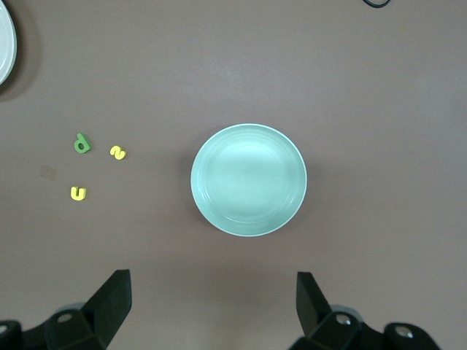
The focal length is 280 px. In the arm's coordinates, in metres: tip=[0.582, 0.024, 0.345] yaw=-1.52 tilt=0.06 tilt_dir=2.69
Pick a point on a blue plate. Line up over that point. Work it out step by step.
Blue plate: at (249, 171)
Going straight down, the gripper lands at: (232, 177)
Gap right in the picture ≈ 0.029 m
Gap up in the picture ≈ 0.011 m
Picture right, in the arm's axes = (cos(yaw), sin(yaw)) = (cos(-1.52), sin(-1.52)) = (0.051, -0.999)
Picture up, in the arm's axes = (-sin(yaw), cos(yaw)) = (0.999, 0.051)
Move = gap right * picture right + gap up * picture up = 0.029 * (0.051, -0.999) + 0.011 * (0.999, 0.051) = (0.012, -0.028) m
New position = tip + move = (0.582, 0.024) + (0.012, -0.028) = (0.594, -0.004) m
Distance to move = sqrt(0.012^2 + (-0.028)^2) = 0.030 m
Lined up to begin with (within 0.02 m)? 0.030 >= 0.02, so no
